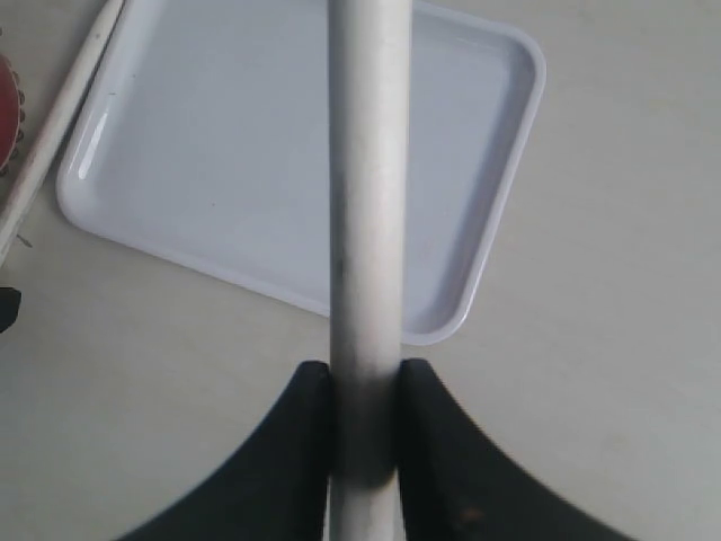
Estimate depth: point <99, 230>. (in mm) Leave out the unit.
340
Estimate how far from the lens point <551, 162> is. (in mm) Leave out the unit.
323
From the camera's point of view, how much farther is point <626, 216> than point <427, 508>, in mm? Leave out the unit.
237
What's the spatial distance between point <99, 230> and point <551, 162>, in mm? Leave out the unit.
272
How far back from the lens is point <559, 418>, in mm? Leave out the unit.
306
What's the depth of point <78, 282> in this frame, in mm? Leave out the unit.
344
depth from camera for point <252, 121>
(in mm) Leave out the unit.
343
